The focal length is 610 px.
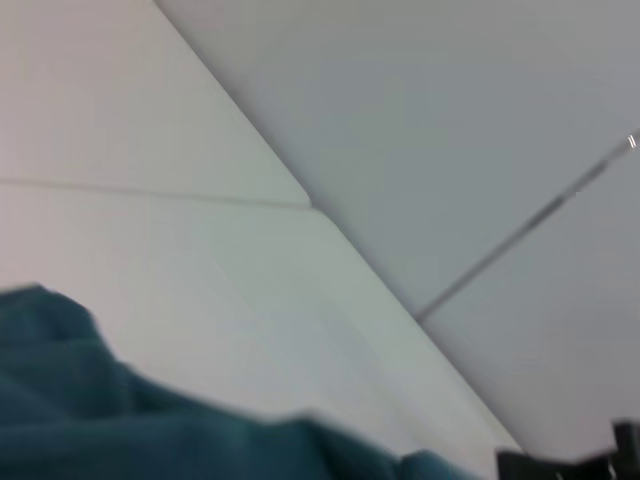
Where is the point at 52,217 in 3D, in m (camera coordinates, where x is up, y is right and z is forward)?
(0.016, -0.155, 0.364)

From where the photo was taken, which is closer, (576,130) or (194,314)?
(194,314)

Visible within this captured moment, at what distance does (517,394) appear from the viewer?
0.62m

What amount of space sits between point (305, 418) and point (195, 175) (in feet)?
0.84

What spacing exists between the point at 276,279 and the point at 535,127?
0.29m

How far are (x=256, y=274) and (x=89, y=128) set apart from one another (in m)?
0.17

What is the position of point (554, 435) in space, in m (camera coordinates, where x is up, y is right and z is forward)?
(-0.189, 0.238, 0.607)

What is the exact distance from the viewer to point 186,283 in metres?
0.41

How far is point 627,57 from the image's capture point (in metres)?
0.55

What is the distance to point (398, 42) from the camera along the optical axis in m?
0.65

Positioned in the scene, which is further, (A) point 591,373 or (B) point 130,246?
(A) point 591,373

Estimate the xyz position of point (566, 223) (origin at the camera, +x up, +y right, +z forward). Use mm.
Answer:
(19, 240, 581)

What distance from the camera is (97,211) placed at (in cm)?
40.2

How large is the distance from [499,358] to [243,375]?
1.105ft

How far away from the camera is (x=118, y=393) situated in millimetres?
297

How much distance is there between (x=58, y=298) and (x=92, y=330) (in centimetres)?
2.4

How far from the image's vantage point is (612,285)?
0.57 meters

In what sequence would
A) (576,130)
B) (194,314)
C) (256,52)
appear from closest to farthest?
(194,314) < (576,130) < (256,52)

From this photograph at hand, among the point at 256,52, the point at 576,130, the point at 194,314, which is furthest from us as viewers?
the point at 256,52

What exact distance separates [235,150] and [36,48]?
214 mm

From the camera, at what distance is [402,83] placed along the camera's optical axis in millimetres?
653

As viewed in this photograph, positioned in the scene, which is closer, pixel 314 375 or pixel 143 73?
pixel 314 375

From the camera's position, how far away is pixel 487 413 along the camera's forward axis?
0.62 m
